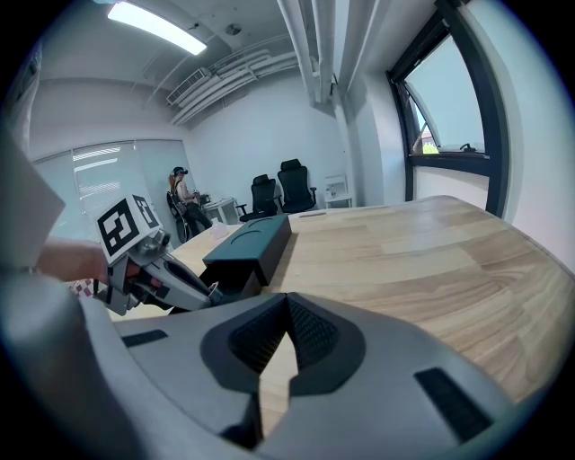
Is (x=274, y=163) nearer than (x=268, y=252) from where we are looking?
No

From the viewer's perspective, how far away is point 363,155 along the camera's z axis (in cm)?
161.0

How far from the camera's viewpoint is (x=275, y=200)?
2.506 metres

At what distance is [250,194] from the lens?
2.678 metres

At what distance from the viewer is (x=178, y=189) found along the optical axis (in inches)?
70.17

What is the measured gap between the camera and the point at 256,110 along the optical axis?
6.585ft

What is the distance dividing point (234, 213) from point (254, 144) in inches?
59.66

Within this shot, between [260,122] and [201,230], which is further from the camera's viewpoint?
[201,230]

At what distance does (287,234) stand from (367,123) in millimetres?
1636

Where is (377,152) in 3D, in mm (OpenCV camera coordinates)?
(909, -755, 1120)

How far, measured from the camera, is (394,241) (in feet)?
0.899

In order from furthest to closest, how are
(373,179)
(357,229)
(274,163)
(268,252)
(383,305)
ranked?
(274,163), (373,179), (357,229), (268,252), (383,305)

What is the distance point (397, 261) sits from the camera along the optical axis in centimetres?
21.7

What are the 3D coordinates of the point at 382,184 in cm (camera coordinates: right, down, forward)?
(97.2, -43.6, 119.8)

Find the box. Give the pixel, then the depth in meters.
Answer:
(252,242), 0.301 meters

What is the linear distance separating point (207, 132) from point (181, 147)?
68.6 cm

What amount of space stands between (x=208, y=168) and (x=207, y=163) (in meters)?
0.130

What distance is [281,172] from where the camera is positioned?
227.0cm
